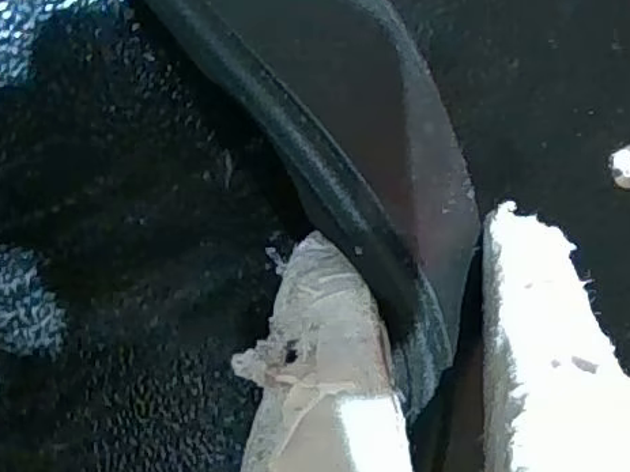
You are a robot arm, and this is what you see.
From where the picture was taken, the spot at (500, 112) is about 14.3 centimetres away.
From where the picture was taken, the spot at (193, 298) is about 13.2 centimetres away.
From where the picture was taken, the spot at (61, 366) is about 12.8 centimetres away.
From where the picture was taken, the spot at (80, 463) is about 13.1 centimetres away.
